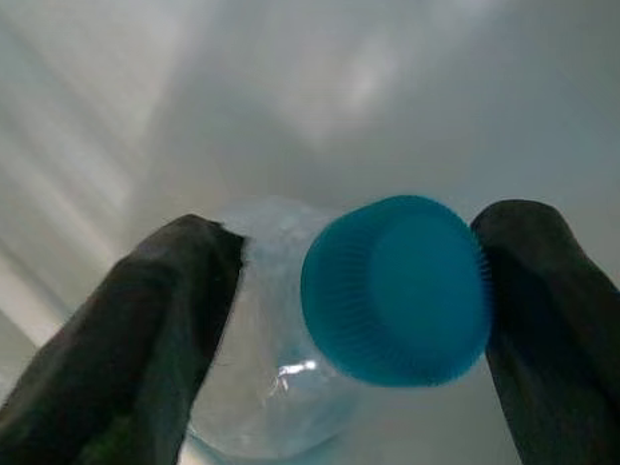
Operator: Suppose the fingers open to 5 centimeters. Is the ribbed blue cap at pixel column 396, row 277 narrow enough to slip between them?
Robot: Yep
Operator: Please state how far the ribbed blue cap at pixel column 396, row 277 has to travel left/right, up/down and forward/back, in directions relative to the camera, to get to the bottle at pixel column 372, row 295.
Robot: 0.4 centimeters to the left, 0.3 centimeters down, 0.1 centimeters back
